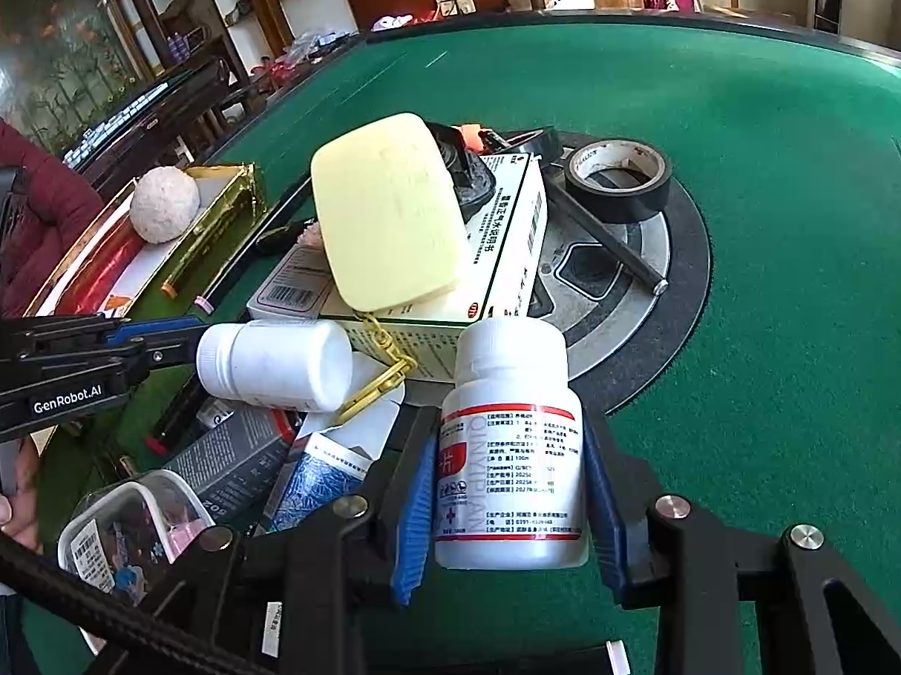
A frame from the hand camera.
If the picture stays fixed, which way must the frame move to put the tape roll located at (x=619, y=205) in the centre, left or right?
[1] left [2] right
2
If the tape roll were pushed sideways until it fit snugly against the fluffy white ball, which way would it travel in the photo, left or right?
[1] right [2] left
2
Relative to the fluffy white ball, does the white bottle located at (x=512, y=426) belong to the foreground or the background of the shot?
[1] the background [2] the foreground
2
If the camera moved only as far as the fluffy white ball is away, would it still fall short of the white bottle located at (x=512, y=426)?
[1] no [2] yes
1
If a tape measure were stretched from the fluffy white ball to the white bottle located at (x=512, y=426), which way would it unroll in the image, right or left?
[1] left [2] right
2
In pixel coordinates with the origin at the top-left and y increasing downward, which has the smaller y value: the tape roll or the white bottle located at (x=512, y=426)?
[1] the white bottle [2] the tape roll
2
